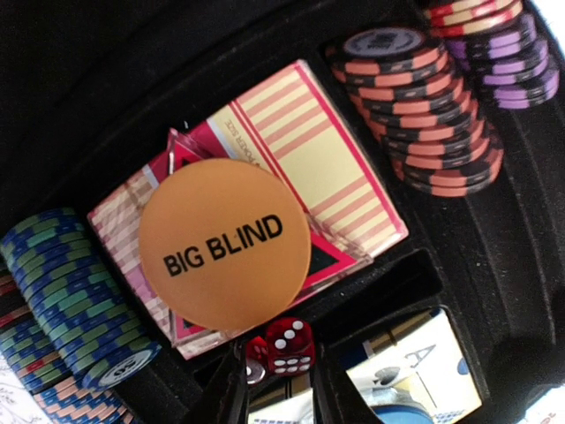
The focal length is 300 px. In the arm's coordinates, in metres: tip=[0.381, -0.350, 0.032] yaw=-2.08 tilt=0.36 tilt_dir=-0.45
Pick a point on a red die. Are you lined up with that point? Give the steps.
Red die: at (289, 337)
Spot straight below the gripper: (281, 354)
Error right in the picture ~ 0.002 m
Error up in the picture ~ 0.006 m
Picture right, in the arm's axes = (cos(yaw), sin(yaw)) = (cos(-2.08), sin(-2.08)) = (-0.487, -0.873)
Picture up, in the arm's axes = (-sin(yaw), cos(yaw)) = (0.873, -0.487)
Move = error right * picture right + error up * picture up = 0.002 * (-0.487, -0.873) + 0.006 * (0.873, -0.487) = (0.004, -0.005) m
New position = tip + move = (0.381, -0.350) + (0.004, -0.005) = (0.385, -0.355) m
Length of the move = sqrt(0.004**2 + (-0.005)**2) = 0.006 m
Lined up (within 0.02 m)? 0.006 < 0.02, so yes
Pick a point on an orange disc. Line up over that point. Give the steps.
Orange disc: at (224, 230)
Spot straight below the gripper: (281, 354)
Error right in the picture ~ -0.014 m
Error up in the picture ~ 0.047 m
Picture right, in the arm's axes = (cos(yaw), sin(yaw)) = (cos(-2.08), sin(-2.08)) = (-0.487, -0.873)
Picture up, in the arm's axes = (-sin(yaw), cos(yaw)) = (0.873, -0.487)
Move = error right * picture right + error up * picture up = -0.014 * (-0.487, -0.873) + 0.047 * (0.873, -0.487) = (0.048, -0.011) m
New position = tip + move = (0.381, -0.350) + (0.048, -0.011) = (0.429, -0.361) m
Length of the move = sqrt(0.048**2 + (-0.011)**2) = 0.049 m
Lined up to begin with (within 0.02 m)? 0.049 >= 0.02, so no
